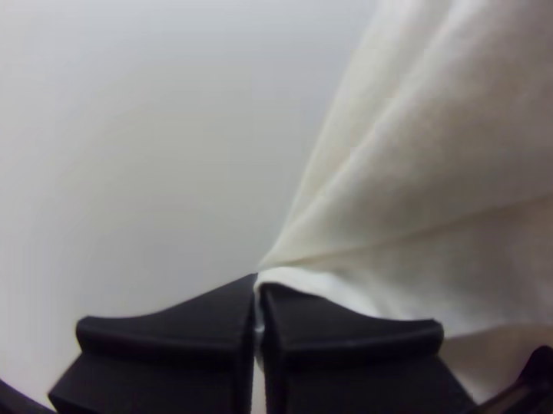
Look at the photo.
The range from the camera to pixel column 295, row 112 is 252 mm.
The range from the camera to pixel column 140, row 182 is 249 mm.
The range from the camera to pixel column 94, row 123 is 247 mm.
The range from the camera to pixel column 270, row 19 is 250 mm.
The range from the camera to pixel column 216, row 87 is 250 mm.
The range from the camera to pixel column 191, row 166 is 251 mm.
